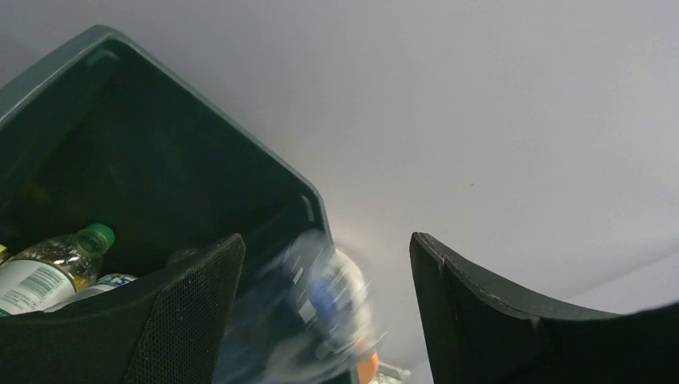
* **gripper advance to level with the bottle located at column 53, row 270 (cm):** 6
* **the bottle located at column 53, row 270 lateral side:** left
